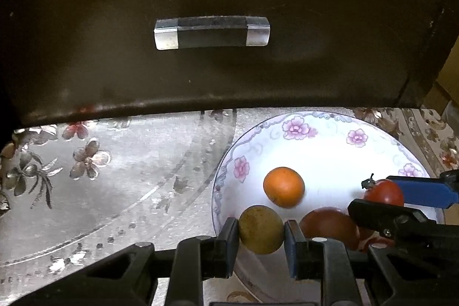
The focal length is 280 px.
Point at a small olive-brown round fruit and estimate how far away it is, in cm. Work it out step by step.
Position in the image: (261, 225)
Endpoints: (261, 205), (261, 254)
Span in pixels = 254 - 205 = 49 px
True span ≈ 2.6 cm
Depth = focal length × true span / span in pixels = 280 × 2.6 / 49 = 14.9 cm
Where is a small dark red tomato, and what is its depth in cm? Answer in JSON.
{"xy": [385, 190], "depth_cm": 15.9}
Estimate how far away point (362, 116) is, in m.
0.290
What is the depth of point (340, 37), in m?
0.232
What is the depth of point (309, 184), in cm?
22.7
